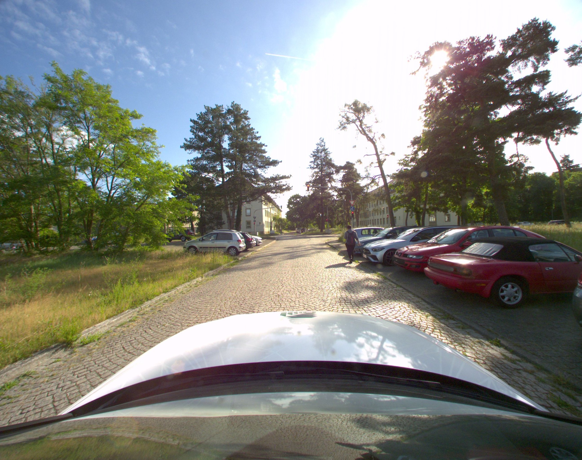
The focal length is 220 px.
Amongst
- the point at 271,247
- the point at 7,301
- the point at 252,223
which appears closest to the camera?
the point at 7,301

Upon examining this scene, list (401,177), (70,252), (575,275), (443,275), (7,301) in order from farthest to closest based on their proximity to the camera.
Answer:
(401,177) > (70,252) > (7,301) > (443,275) > (575,275)

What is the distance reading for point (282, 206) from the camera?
5285cm

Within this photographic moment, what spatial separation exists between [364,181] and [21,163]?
33.3 meters

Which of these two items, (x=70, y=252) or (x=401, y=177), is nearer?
(x=70, y=252)

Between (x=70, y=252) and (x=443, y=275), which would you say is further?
(x=70, y=252)

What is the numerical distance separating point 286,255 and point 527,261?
31.5 ft

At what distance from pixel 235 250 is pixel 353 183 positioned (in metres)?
42.9

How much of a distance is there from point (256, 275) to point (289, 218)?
206ft

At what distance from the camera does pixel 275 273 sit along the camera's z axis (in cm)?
732

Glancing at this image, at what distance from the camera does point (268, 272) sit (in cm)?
756

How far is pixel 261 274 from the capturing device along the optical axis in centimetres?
735

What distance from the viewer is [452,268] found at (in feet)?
14.3

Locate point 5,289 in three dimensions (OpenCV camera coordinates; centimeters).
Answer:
(-774, 160, 581)

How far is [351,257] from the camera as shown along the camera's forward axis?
1013 cm

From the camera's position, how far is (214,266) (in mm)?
8890

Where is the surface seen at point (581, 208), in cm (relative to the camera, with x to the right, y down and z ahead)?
(8734, -618, 6631)

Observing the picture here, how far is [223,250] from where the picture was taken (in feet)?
43.5

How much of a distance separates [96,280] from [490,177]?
72.0 feet

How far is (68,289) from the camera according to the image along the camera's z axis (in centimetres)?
620

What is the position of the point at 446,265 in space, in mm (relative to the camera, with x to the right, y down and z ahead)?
(3136, 753, 4499)

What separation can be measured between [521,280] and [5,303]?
10.9 m

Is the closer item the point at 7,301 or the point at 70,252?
the point at 7,301
